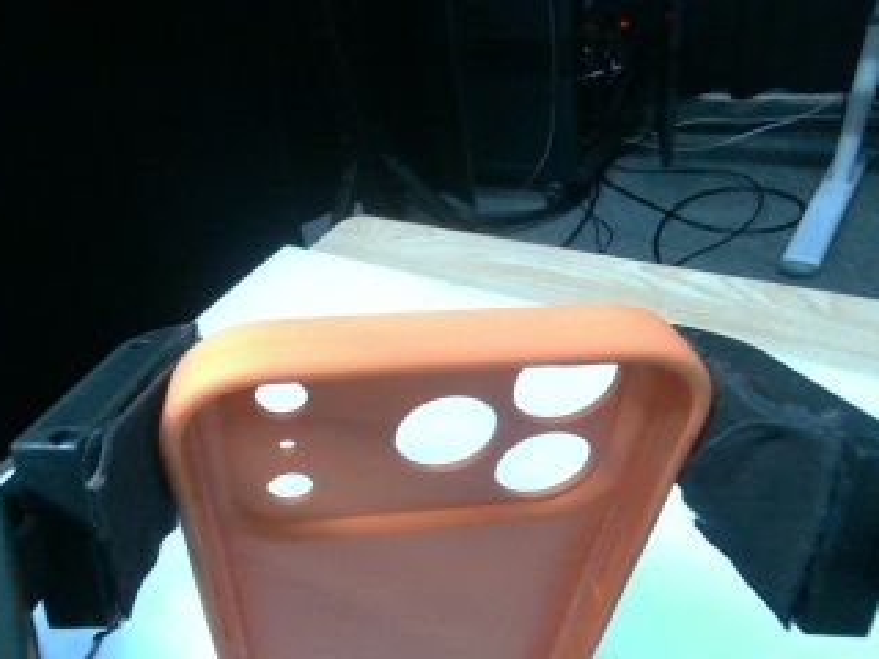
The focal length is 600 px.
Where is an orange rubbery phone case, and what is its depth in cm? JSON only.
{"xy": [418, 509], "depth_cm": 9.3}
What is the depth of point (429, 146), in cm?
153.5
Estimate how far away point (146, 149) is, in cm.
112.7
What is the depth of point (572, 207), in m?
1.681
